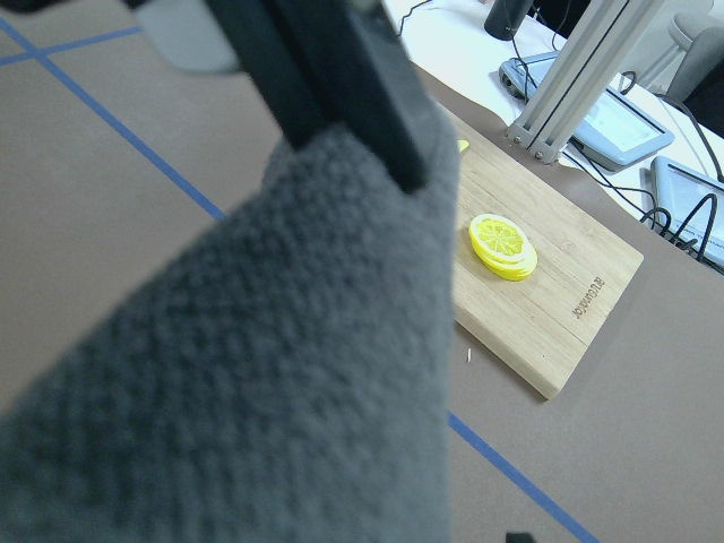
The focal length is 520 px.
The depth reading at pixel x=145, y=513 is 6.9 centimetres.
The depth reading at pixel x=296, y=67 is 8.6 centimetres.
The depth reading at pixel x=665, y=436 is 43.7 centimetres.
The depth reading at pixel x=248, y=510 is 7.4 centimetres.
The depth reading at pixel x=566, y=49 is 56.3 centimetres.
